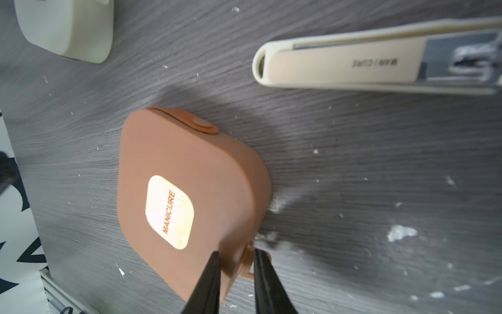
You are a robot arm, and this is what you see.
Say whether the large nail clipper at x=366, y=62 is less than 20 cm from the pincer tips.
yes

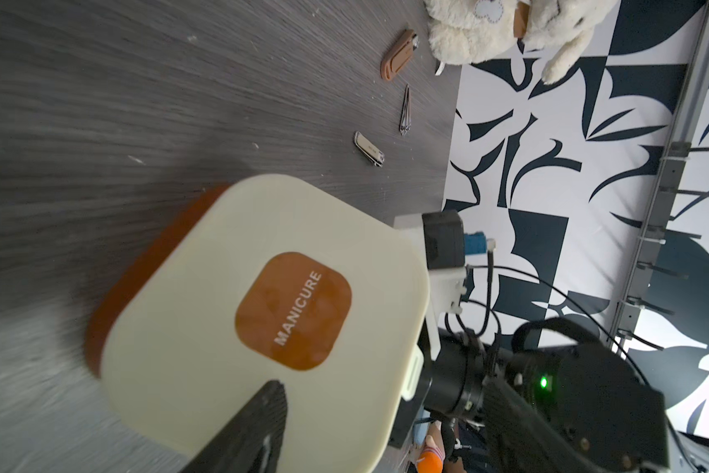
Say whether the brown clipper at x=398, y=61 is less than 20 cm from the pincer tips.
no

